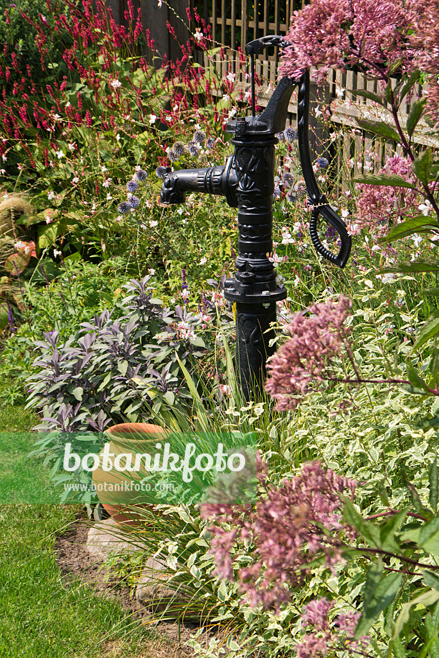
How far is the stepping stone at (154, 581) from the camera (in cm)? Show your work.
Edge pixels: (148, 558), (148, 605)
Real size ≈ 15.9 cm
Size in the image = 605 − 558 = 47 px
Focal length ≈ 600 px
Distance = focal length × real size ÷ size in the image = 600 × 15.9 ÷ 47 = 203.0 cm
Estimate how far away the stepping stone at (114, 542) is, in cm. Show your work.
Edge pixels: (86, 549), (128, 537)
Real size ≈ 17.1 cm
Size in the image = √((128 − 86)² + (549 − 537)²) = 44 px
Distance = focal length × real size ÷ size in the image = 600 × 17.1 ÷ 44 = 233.2 cm
